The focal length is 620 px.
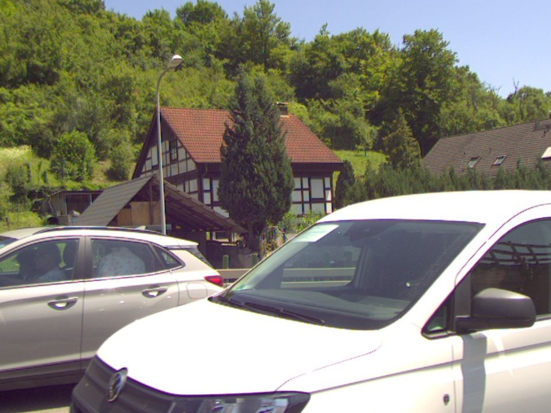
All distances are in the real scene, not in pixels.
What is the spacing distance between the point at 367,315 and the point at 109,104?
51818 mm

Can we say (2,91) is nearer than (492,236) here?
No

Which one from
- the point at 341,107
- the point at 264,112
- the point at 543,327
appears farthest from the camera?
the point at 341,107

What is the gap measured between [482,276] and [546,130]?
49.6 meters

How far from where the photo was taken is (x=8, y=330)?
507 centimetres

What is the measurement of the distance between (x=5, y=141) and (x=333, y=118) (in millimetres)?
36891

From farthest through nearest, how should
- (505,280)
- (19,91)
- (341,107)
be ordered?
(341,107) → (19,91) → (505,280)

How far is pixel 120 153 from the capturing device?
4805 cm

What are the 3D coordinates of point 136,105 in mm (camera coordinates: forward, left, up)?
(61367, 13919, 9729)

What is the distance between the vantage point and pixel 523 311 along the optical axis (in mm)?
3407

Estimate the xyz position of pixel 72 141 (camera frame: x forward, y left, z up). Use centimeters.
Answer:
(4391, 1469, 449)

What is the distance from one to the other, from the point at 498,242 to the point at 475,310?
66.9 inches

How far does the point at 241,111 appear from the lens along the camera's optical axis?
28.4 metres

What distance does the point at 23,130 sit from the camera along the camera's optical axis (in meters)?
47.8

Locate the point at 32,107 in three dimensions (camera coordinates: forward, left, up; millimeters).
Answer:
(49188, 19783, 7798)

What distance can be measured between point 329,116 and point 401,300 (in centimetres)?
6803

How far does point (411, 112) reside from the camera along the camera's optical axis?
241 ft

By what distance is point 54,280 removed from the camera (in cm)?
526

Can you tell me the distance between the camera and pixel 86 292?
534cm

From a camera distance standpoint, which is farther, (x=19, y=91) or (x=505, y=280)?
(x=19, y=91)

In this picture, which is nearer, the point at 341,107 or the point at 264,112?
the point at 264,112

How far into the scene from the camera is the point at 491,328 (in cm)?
323

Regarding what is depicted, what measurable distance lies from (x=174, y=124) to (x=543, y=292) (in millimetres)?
34684
